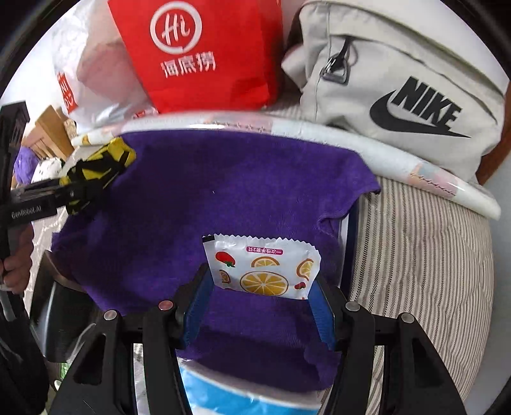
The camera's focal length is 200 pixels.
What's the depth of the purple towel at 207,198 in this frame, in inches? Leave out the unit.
7.8

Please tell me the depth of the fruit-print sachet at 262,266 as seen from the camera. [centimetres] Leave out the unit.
10.1

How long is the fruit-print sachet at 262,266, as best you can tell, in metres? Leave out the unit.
0.062

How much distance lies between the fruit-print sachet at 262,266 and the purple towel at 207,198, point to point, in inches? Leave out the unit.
4.8

